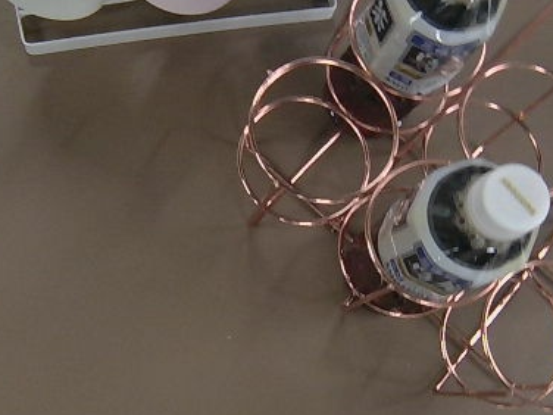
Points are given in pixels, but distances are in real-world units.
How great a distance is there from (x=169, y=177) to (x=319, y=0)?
18.1 cm

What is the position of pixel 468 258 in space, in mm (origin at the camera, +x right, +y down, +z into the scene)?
(89, 24, 317)

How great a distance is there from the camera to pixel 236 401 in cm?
45.5

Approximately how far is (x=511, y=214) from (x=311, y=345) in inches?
8.59

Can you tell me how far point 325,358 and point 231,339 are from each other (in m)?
0.067

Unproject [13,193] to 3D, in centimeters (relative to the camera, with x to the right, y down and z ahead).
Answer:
(-17.7, -0.9, 46.7)

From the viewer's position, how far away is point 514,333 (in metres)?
0.499

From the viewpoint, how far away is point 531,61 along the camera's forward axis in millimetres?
560

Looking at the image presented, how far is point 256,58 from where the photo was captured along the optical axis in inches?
20.51

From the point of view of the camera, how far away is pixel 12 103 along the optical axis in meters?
0.482

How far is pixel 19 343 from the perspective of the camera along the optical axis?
44.3 centimetres

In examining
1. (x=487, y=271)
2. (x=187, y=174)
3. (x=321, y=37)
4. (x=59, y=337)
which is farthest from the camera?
(x=321, y=37)

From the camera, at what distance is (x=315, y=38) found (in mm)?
533

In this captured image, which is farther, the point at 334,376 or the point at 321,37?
the point at 321,37

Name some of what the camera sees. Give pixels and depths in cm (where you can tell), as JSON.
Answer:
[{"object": "rack", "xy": [180, 31], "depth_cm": 51.3}, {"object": "copper wire basket", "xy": [484, 303]}]

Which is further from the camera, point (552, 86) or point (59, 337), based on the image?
point (552, 86)

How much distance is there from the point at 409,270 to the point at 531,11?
1.059ft

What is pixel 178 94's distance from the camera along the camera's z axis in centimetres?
50.3
